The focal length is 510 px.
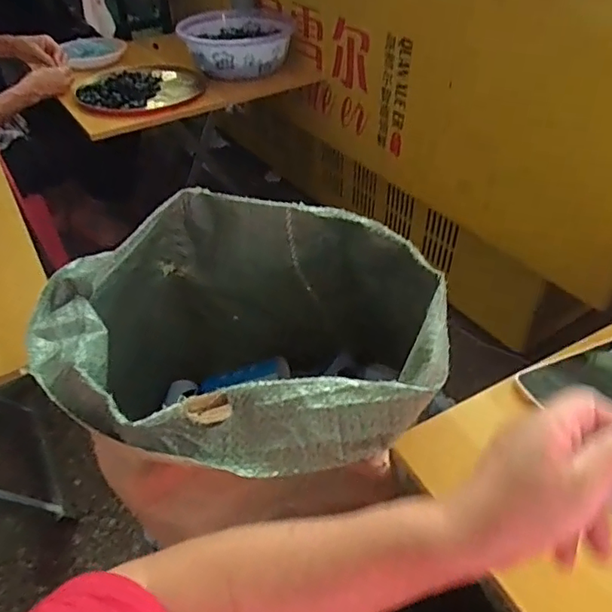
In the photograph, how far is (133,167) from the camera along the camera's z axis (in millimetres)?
1472

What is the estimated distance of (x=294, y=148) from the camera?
187.9 cm

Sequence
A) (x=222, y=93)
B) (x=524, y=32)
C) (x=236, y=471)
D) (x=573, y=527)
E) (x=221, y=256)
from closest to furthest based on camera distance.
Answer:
(x=573, y=527), (x=236, y=471), (x=221, y=256), (x=524, y=32), (x=222, y=93)

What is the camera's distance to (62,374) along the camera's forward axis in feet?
1.391

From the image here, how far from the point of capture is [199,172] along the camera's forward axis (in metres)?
1.522

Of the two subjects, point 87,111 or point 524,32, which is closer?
point 524,32

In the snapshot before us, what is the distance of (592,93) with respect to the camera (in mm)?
878

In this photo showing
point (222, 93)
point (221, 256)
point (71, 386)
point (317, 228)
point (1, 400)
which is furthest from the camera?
point (222, 93)

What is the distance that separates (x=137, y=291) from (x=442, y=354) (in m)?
0.417

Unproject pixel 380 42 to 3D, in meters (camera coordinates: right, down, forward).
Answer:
(0.163, -0.578, 1.125)

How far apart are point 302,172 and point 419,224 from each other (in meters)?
0.636

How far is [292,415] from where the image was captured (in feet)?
1.195

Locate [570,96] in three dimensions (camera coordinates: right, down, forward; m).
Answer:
(0.469, -0.372, 0.909)

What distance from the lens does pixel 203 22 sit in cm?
142.1

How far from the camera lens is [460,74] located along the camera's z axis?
99.9 cm

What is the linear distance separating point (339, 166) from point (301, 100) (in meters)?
0.232

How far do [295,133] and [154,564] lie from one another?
1.727m

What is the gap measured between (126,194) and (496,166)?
997mm

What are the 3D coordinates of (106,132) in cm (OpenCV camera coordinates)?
(-43.6, -38.0, 112.2)

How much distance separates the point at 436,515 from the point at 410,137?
3.518ft

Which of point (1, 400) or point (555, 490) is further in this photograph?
point (1, 400)

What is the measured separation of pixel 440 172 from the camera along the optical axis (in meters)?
1.211

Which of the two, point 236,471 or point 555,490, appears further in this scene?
point 236,471
